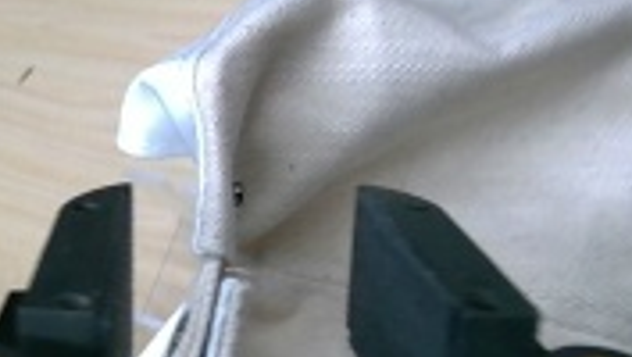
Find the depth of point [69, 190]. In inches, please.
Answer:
18.2
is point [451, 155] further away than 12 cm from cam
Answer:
Yes.
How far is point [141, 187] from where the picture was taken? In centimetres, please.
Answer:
44.7
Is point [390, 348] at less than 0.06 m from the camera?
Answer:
No.
